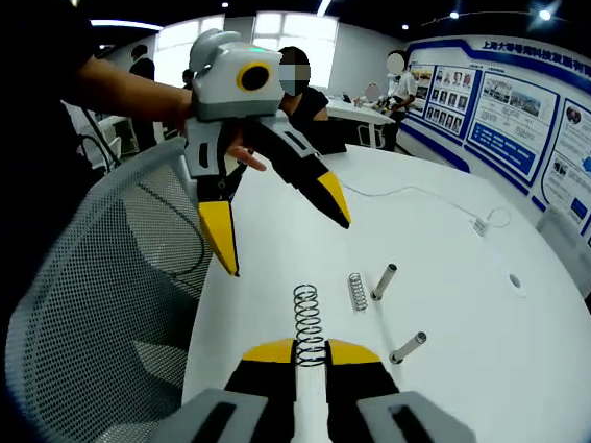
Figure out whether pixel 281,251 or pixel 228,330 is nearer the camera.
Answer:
pixel 228,330
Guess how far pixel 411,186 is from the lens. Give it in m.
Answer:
0.571
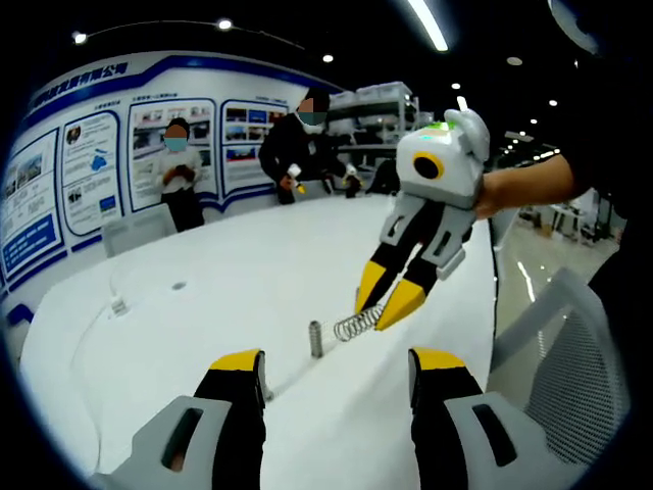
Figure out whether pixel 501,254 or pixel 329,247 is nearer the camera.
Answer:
pixel 329,247
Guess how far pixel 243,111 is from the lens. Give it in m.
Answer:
1.891
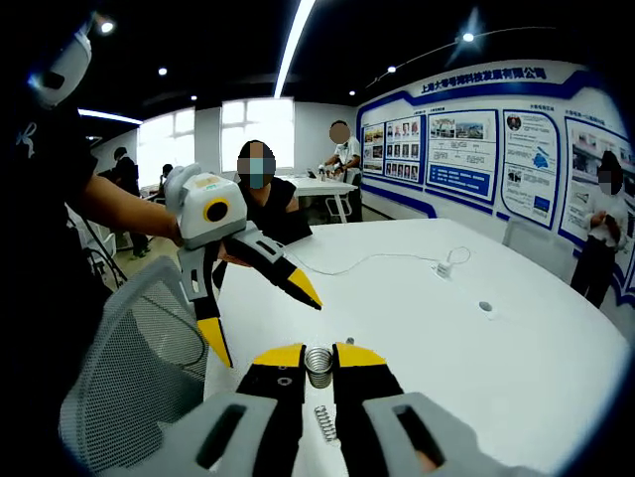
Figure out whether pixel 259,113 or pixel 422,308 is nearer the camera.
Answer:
pixel 422,308
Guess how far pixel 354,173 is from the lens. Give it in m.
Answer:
2.609
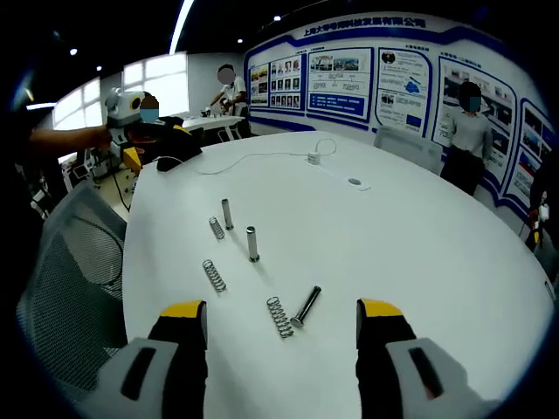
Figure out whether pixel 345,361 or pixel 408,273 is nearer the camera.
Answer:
pixel 345,361
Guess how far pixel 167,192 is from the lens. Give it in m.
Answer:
0.440
